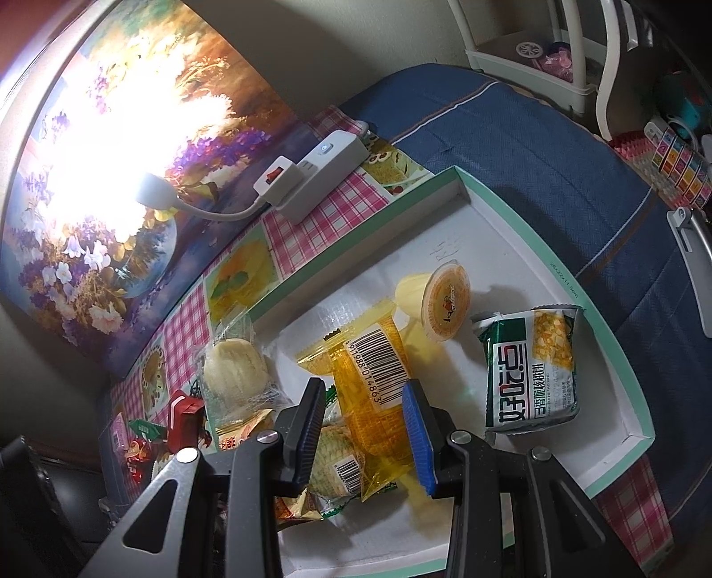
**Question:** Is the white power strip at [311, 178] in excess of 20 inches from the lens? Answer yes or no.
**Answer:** no

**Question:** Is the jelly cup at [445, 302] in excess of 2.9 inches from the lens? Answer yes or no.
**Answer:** yes

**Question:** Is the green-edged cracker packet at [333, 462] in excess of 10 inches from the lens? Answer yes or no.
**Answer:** no

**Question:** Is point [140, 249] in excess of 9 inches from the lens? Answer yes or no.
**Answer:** yes

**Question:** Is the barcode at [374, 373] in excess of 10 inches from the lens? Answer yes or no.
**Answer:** no

